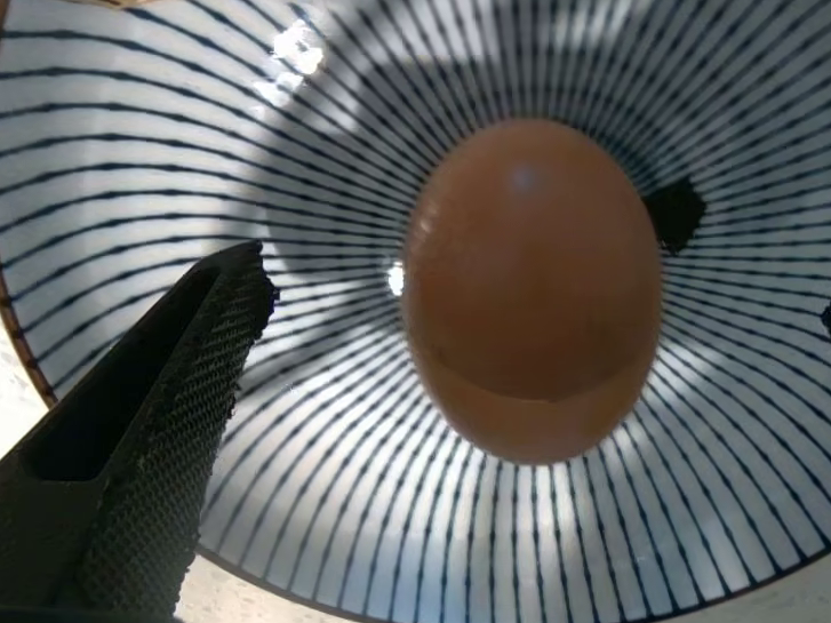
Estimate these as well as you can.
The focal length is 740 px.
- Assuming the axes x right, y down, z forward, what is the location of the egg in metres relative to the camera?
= (0.008, -0.005, 0.108)
